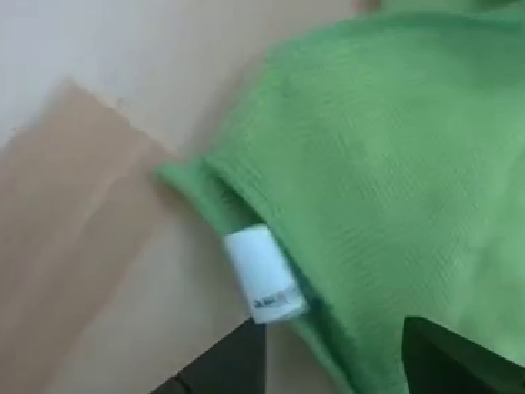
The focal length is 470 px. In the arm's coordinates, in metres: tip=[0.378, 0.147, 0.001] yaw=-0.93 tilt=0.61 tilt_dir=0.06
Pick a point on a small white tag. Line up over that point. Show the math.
Small white tag: pixel (264, 286)
Where the gripper would land: (317, 330)
Gap right in the image ≈ -0.016 m
Gap up in the image ≈ 0.011 m
Image right, in the arm's axes = (cos(yaw), sin(yaw)) = (cos(-0.93), sin(-0.93)) = (0.598, -0.802)
Image up, in the arm's axes = (-sin(yaw), cos(yaw)) = (0.802, 0.598)
Move = gap right × image right + gap up × image up = -0.016 × (0.598, -0.802) + 0.011 × (0.802, 0.598) = (-0.001, 0.019) m
New position = tip + move = (0.378, 0.147) + (-0.001, 0.019) = (0.377, 0.166) m
Distance to move = √((-0.001)² + 0.019²) = 0.019 m
Lined up before the move (within 0.02 m)? 0.019 < 0.02, so yes
